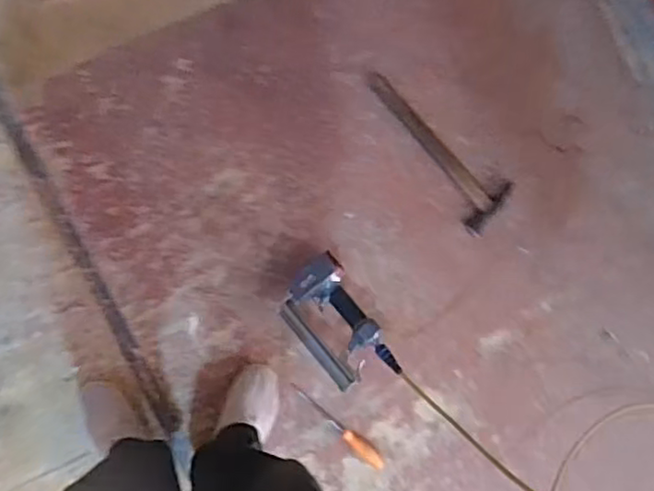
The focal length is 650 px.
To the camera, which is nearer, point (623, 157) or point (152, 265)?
point (152, 265)

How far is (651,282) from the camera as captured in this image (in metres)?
1.370

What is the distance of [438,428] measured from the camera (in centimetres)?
133.0

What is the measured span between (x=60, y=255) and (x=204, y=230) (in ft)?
0.844

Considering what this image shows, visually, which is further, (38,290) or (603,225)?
(603,225)

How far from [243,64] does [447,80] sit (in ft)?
1.365

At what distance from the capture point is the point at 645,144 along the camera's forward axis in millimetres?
1365

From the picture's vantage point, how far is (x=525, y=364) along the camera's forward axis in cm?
135.9

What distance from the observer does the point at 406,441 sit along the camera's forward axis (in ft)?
4.334

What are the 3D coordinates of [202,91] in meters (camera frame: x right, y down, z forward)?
(-0.234, -0.289, 1.227)

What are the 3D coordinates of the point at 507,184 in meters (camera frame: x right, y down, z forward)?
(0.362, -0.122, 1.307)

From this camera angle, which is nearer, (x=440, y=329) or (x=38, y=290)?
(x=38, y=290)

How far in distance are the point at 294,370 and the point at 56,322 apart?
0.444 m

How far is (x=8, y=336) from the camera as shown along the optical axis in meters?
1.161

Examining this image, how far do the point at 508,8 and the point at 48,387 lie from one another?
114.8 cm

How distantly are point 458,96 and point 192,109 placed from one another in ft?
1.768

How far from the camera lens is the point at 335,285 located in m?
1.233

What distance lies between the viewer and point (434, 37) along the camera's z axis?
1311mm

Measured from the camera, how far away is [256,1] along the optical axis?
1.228 metres

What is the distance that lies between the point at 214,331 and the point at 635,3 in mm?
1094

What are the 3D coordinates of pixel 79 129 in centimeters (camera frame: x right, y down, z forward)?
(-44.4, -20.8, 117.5)
